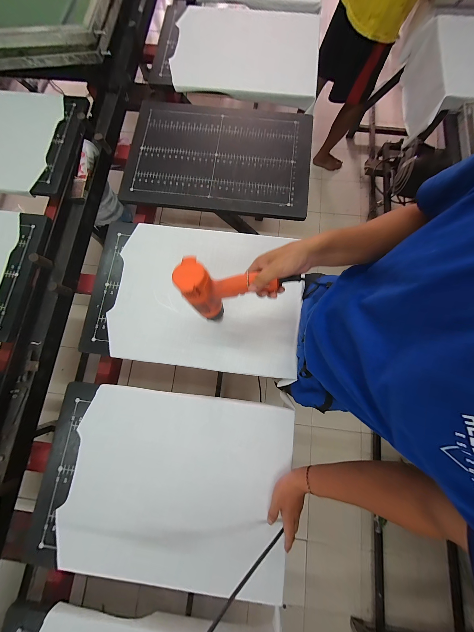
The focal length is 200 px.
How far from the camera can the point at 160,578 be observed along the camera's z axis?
46.8 centimetres

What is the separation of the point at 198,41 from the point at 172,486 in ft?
5.90

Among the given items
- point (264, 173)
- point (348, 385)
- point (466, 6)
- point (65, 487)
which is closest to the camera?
point (348, 385)

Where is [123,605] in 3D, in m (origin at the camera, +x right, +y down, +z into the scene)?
(-0.263, 0.670, 0.474)

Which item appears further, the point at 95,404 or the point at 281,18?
the point at 281,18

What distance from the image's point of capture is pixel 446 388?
17.5cm

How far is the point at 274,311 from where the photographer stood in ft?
1.85

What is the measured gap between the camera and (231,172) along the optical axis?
27.18 inches

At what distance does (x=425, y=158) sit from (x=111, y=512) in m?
2.09

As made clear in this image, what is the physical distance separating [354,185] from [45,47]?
1.96 meters

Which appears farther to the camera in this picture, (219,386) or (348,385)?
(219,386)

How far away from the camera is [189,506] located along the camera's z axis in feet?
1.59

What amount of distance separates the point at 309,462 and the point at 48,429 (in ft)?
5.26

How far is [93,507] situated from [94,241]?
172.5 centimetres

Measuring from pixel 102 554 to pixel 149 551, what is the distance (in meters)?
0.11

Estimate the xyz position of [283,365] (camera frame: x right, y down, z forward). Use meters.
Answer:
(0.123, 0.130, 0.538)

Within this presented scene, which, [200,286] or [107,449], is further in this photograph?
[107,449]

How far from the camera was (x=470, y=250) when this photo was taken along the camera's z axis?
0.627 ft

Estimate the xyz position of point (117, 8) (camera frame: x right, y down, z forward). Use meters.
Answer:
(-0.414, -1.064, 0.706)

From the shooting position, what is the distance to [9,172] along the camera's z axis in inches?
31.93

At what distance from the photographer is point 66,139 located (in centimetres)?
70.0

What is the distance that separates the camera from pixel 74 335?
4.925 ft

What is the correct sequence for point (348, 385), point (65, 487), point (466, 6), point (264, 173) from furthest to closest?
point (466, 6)
point (264, 173)
point (65, 487)
point (348, 385)
